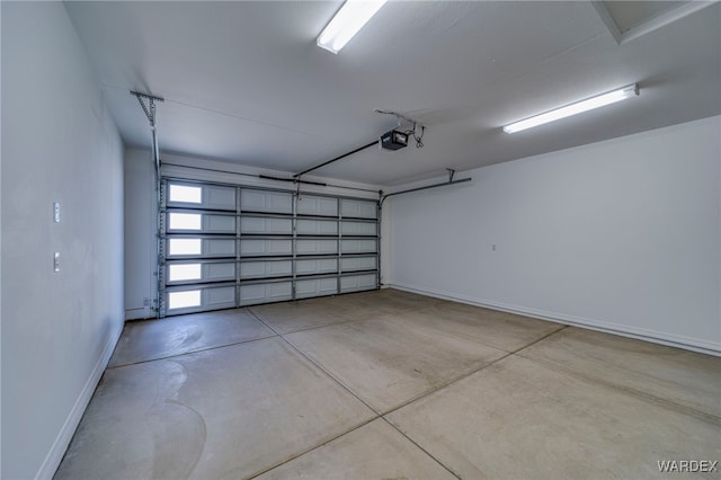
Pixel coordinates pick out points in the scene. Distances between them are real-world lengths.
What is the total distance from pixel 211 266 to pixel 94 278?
106 inches

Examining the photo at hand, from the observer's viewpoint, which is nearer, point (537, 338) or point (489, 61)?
point (489, 61)

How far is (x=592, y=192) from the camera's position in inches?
161

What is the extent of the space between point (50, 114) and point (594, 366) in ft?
16.3

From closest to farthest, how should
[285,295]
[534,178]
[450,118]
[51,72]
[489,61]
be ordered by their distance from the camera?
1. [51,72]
2. [489,61]
3. [450,118]
4. [534,178]
5. [285,295]

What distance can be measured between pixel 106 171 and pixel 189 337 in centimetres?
223

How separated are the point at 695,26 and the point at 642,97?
115 cm

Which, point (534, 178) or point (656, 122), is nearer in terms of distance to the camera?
point (656, 122)

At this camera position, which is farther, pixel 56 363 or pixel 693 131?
pixel 693 131

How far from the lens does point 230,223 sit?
205 inches

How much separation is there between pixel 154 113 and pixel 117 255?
1.94 m

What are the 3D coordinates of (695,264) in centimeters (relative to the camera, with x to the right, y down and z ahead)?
(418, 30, 331)

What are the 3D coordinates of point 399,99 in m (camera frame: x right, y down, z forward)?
(0.40, -1.46, 2.77)

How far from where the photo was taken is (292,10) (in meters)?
1.68

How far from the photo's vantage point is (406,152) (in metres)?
4.51

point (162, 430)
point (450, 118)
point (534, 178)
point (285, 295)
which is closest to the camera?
point (162, 430)

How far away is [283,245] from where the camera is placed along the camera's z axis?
586cm

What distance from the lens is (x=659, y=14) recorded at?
68.9 inches

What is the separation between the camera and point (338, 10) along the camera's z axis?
1.68 meters

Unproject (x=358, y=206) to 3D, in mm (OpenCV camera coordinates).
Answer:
(-45, -884, 7062)

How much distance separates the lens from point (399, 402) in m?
2.20

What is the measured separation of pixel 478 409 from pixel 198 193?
5.31 metres

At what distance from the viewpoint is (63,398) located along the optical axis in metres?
1.66
